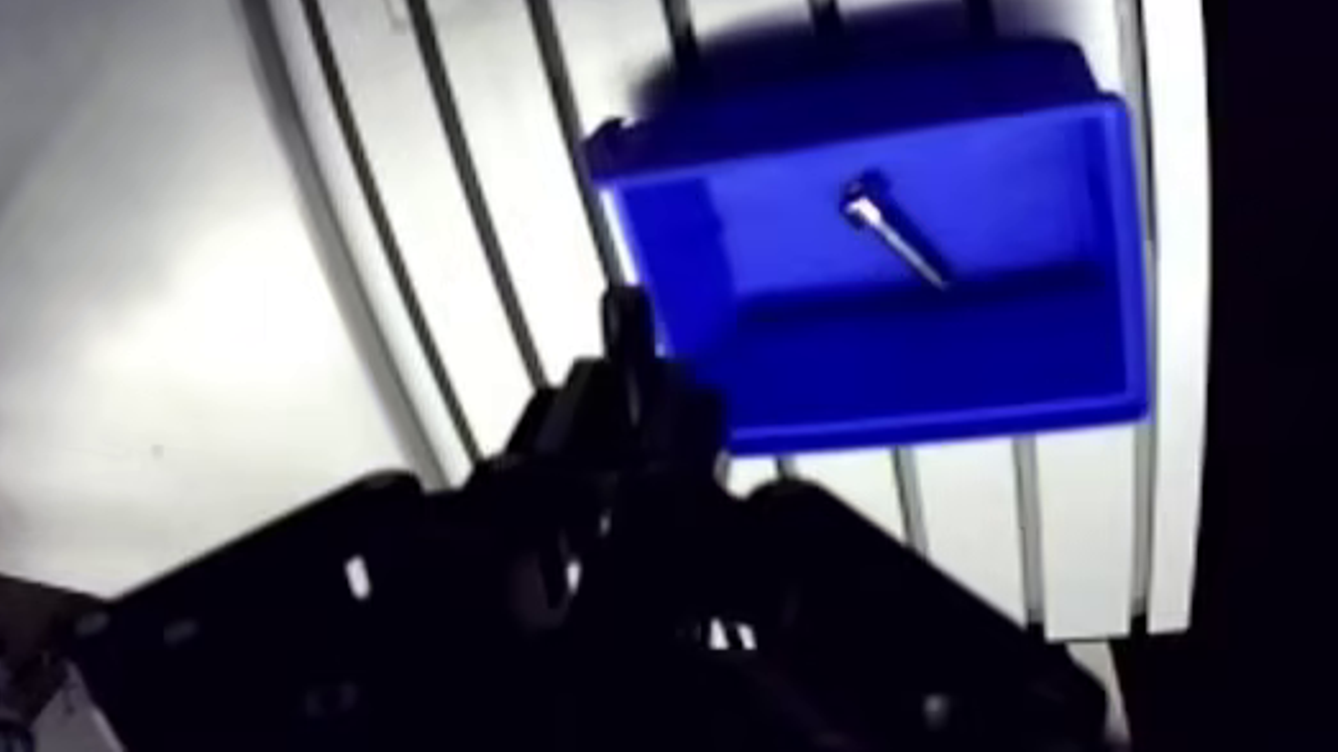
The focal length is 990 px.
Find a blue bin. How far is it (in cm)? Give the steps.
Pixel: (858, 359)
Edges: (850, 73), (895, 444)
Size in the image = √((895 - 850)² + (444 - 73)²) = 374 px
Actual size ≈ 11.6 cm
Distance from the camera = focal length × actual size / size in the image = 990 × 11.6 / 374 = 30.7 cm
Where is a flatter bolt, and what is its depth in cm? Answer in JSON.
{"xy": [863, 213], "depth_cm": 33.2}
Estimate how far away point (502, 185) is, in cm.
36.5
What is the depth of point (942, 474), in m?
0.397
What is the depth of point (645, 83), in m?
0.337
